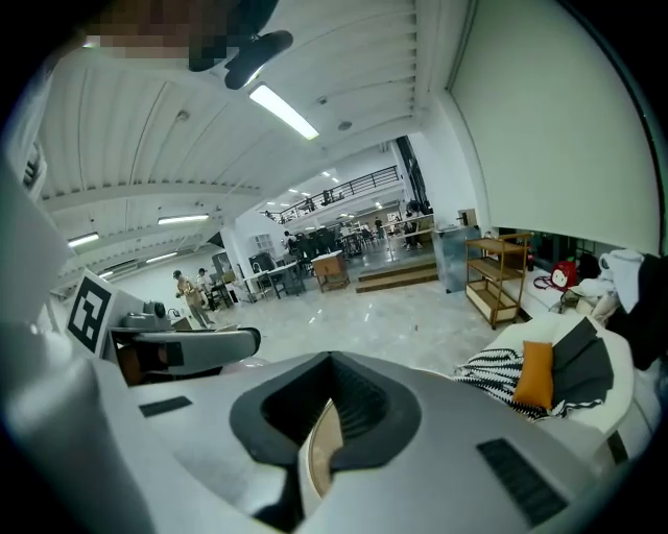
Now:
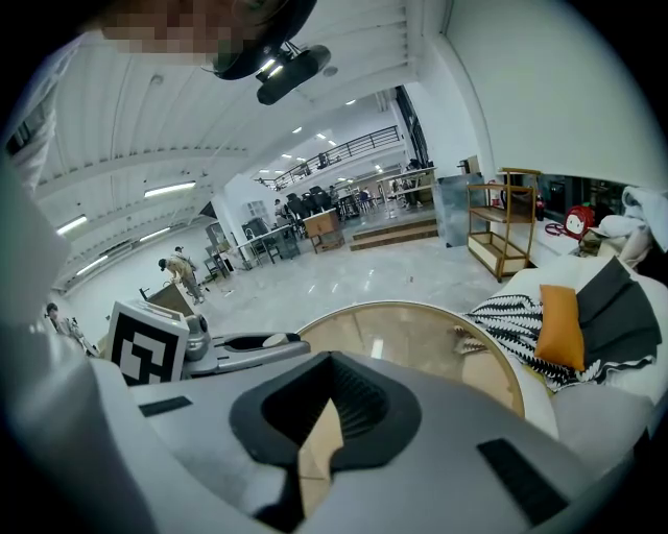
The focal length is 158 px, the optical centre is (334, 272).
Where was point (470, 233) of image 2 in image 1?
[467, 282]
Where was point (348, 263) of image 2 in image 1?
[354, 305]
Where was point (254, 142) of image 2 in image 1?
[267, 182]
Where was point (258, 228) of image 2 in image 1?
[265, 263]
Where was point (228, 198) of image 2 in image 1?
[236, 230]
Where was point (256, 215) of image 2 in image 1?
[262, 248]
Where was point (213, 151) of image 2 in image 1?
[229, 188]
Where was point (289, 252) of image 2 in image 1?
[295, 289]
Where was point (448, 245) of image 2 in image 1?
[447, 291]
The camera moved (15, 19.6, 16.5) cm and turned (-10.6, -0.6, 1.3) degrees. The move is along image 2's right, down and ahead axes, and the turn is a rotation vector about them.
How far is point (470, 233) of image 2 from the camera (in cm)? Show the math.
Same point in image 1: (467, 282)
Lens distortion: too large to triangulate
Depth ≈ 128.8 cm
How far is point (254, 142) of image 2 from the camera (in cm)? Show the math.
Same point in image 1: (267, 182)
Lens distortion: too large to triangulate
Depth ≈ 257.9 cm
